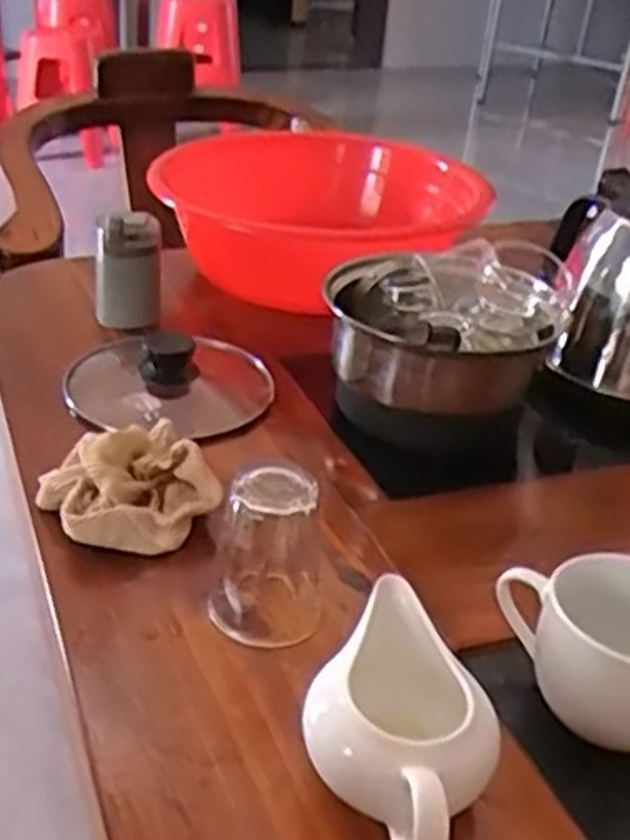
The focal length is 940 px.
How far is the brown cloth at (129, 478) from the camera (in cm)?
56.5
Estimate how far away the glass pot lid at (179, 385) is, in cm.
70.9
